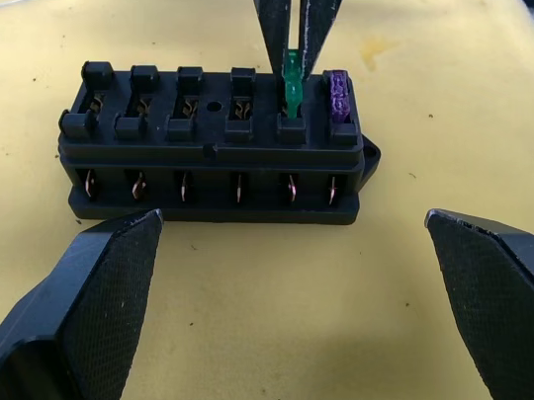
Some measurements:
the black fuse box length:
10.1 cm
